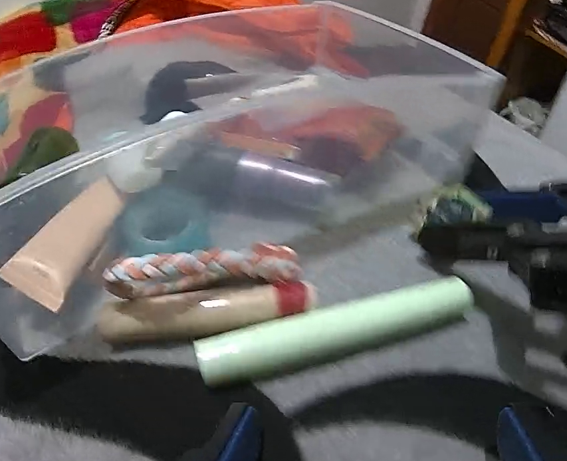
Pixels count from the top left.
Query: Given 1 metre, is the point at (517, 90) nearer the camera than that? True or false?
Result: False
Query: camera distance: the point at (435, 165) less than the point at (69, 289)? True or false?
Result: False
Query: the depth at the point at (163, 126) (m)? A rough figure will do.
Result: 0.12
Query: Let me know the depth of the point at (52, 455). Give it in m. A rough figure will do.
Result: 0.11
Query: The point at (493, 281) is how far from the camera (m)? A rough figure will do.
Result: 0.17
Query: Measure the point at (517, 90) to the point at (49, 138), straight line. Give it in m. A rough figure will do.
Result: 1.70
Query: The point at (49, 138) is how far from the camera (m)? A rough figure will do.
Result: 0.20
